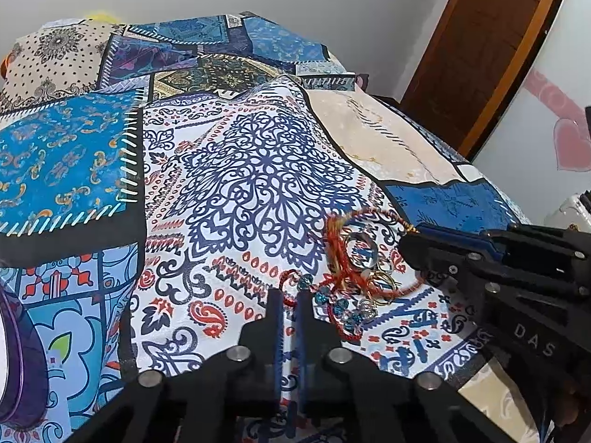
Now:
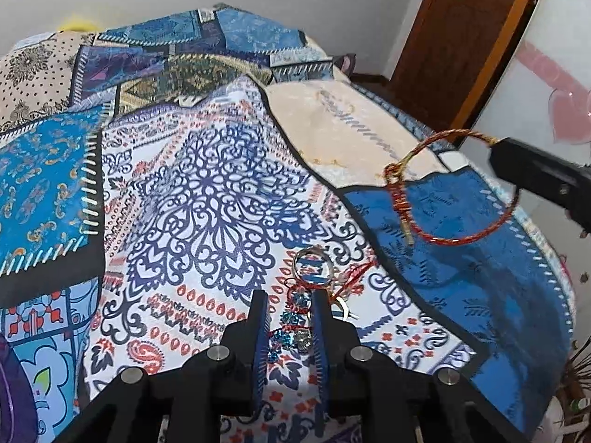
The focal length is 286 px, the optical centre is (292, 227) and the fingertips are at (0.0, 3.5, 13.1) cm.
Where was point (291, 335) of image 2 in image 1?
[353, 304]
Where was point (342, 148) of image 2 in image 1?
[376, 149]
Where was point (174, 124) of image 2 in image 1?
[218, 110]
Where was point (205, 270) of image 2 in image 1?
[268, 240]
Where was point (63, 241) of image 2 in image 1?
[97, 207]
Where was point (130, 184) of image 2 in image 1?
[174, 158]
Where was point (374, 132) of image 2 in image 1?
[401, 140]
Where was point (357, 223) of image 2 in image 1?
[398, 212]
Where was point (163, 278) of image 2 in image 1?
[230, 242]
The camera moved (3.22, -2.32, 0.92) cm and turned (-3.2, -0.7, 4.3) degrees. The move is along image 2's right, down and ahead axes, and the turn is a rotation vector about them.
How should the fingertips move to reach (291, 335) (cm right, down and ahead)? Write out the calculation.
Same point in image 1: (353, 304)
Lens distortion: small
Corrected for the turn = (353, 304) rotated by (3.2, 0.7, -4.3) degrees = (361, 282)
Parallax in x = 361 - 291 = 70 px
Pixels from centre = 361 - 292 = 69 px
Depth = (focal length * move right - pixels from centre * move ahead) / parallax = (286 * 3.22 - 69 * 0.92) / 70 = (920.92 - 63.48) / 70 = 857.44 / 70 = 12.2 cm
Right of the camera ≈ 0.0 cm
Down from the camera ≈ 4.9 cm
Offset = (right, down, depth) - fingertips = (0.0, 4.9, 12.2) - (0.0, 3.5, 13.1) = (0.0, 1.4, -0.9) cm
Would the fingertips close on that exact spot? maybe
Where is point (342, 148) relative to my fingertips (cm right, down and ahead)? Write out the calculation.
Same point in image 1: (376, 149)
Lens distortion: too large to triangulate
Depth by eye ≈ 24.3 cm
Right of the camera ≈ 4.4 cm
Down from the camera ≈ -6.9 cm
Offset = (right, down, depth) - fingertips = (4.4, -6.9, 24.3) - (0.0, 3.5, 13.1) = (4.4, -10.4, 11.2) cm
Would the fingertips close on that exact spot? no
